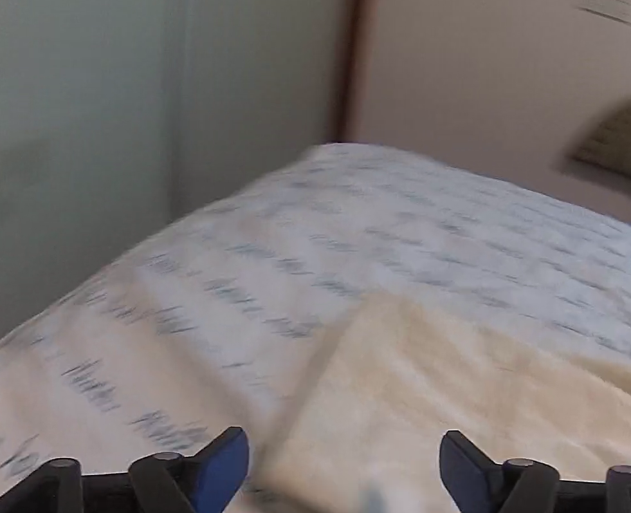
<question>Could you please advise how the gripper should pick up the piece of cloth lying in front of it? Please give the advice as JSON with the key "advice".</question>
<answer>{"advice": "Pinch a raised fold or edge of the cloth gently, taking care not to catch the sheet beneath, then lift slowly."}</answer>
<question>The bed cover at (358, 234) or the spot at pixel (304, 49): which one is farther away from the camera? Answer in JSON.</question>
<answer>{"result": "spot at pixel (304, 49)"}</answer>
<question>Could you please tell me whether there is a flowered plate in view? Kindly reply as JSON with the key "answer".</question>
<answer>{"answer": "no"}</answer>
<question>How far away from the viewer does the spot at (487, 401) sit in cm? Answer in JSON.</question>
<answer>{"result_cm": 28.7}</answer>
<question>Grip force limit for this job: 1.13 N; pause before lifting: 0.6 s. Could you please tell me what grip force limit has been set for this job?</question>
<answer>The grip force limit for this job is 1.13 N.</answer>
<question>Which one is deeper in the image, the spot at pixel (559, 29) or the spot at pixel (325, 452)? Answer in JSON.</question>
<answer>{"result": "spot at pixel (559, 29)"}</answer>
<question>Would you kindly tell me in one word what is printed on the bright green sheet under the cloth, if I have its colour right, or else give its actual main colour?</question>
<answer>White</answer>
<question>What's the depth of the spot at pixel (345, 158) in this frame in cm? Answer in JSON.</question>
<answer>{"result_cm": 69.9}</answer>
